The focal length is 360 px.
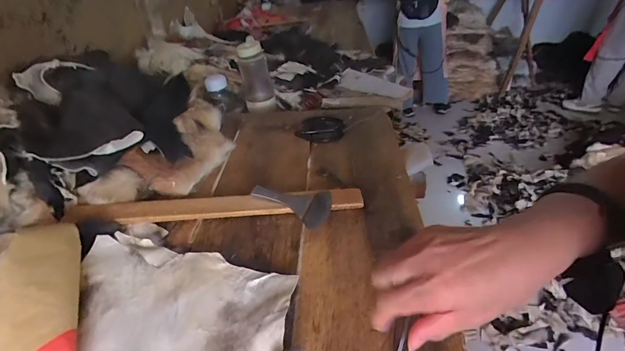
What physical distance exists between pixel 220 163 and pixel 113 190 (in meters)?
0.20

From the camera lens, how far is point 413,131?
2.29 meters

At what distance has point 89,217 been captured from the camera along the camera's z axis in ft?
1.88

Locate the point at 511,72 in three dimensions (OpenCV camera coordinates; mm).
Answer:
(1322, -682, 2373)

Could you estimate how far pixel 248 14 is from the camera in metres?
1.74

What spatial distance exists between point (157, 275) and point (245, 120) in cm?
47.2

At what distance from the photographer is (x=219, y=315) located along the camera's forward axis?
44.7cm

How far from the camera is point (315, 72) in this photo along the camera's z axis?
1.04m

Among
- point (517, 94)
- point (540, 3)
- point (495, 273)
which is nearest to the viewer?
point (495, 273)

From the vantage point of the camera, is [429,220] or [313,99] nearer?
[313,99]

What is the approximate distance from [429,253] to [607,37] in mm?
2486

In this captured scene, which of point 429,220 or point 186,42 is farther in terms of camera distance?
point 429,220

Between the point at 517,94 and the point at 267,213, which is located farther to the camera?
the point at 517,94

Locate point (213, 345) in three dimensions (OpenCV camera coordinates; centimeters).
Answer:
(-11.4, 19.7, 41.3)

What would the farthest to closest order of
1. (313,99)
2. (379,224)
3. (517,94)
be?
(517,94) > (313,99) > (379,224)

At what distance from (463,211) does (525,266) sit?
160.9 cm

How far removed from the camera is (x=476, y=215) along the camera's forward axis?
1707 mm

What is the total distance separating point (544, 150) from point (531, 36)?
0.83m

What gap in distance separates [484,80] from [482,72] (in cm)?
7.4

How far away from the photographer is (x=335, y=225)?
0.58 m

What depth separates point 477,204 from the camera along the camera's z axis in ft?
5.79

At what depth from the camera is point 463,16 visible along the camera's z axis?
243.4 centimetres

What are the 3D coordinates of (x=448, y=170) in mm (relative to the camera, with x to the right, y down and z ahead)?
(757, -27, 1988)
